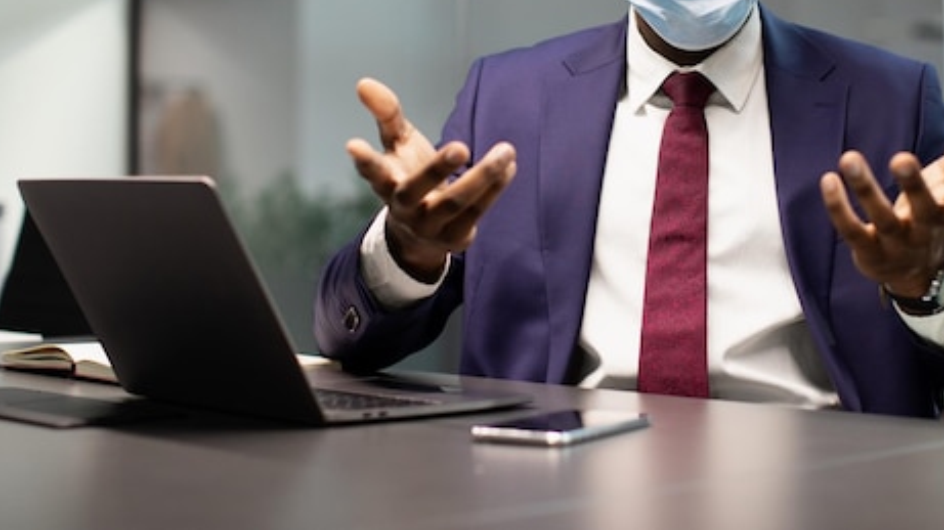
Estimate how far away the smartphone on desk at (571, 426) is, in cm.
124.7
